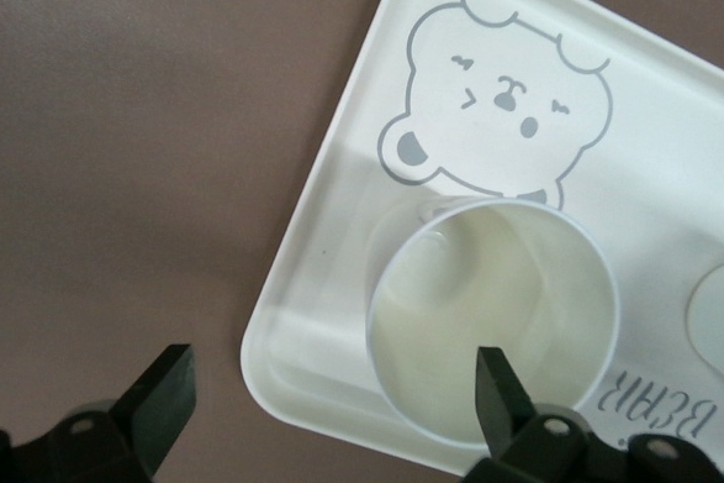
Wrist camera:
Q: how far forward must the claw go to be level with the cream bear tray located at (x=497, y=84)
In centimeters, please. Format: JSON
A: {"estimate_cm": 6.0}
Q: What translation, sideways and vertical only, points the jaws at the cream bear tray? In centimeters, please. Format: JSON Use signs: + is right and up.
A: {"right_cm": 7.0, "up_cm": 10.6}
